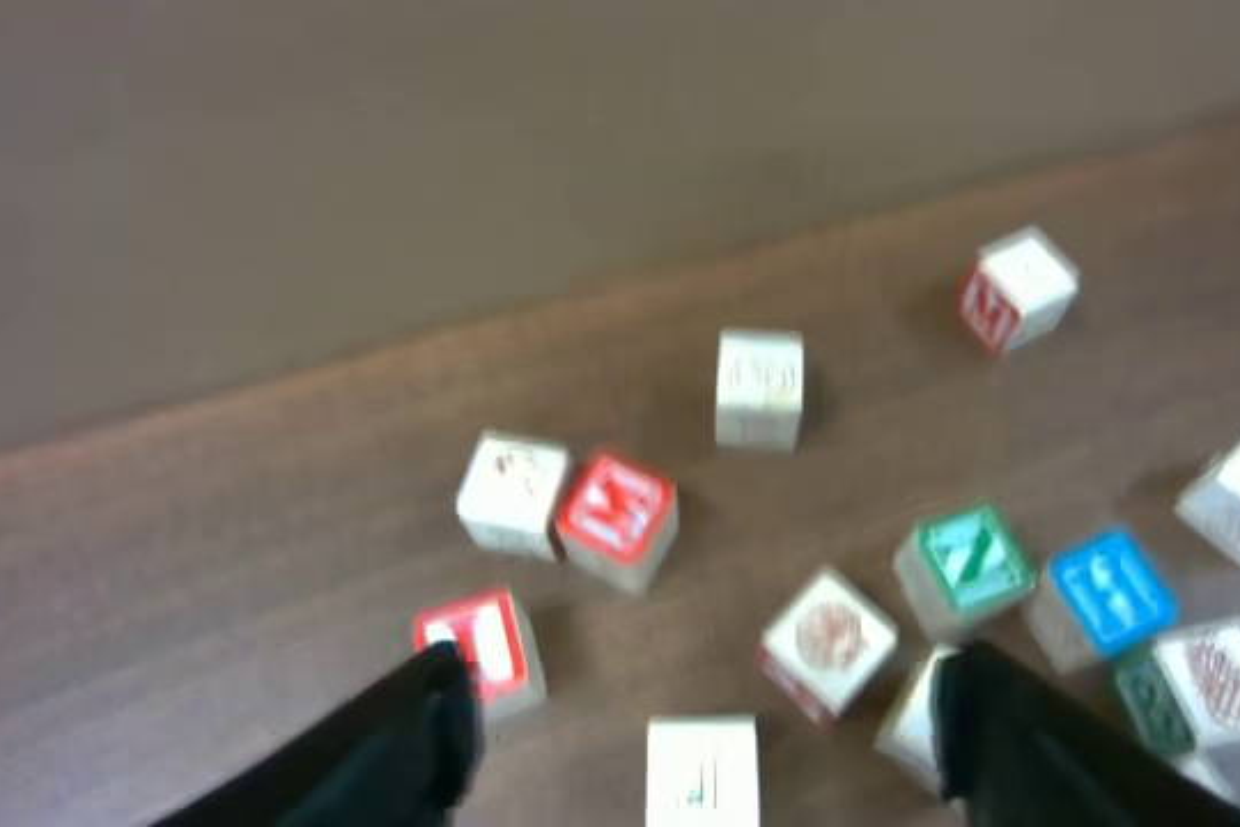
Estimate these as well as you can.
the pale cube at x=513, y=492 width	1.2 inches
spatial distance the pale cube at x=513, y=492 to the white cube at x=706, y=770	4.1 inches
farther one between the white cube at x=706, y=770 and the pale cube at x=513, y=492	the pale cube
